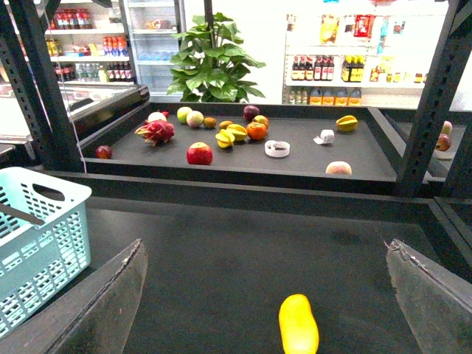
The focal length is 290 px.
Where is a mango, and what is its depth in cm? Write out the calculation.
Location: (298, 324)
Edges: (279, 327), (315, 322)
Apparent span = √((315 - 279)² + (327 - 322)²) = 36 px
Actual span ≈ 6.2 cm
Distance = focal length · actual span / apparent span = 290 · 6.2 / 36 = 49.9 cm
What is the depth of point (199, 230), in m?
0.779
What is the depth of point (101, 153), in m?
1.124
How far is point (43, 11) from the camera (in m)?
0.837
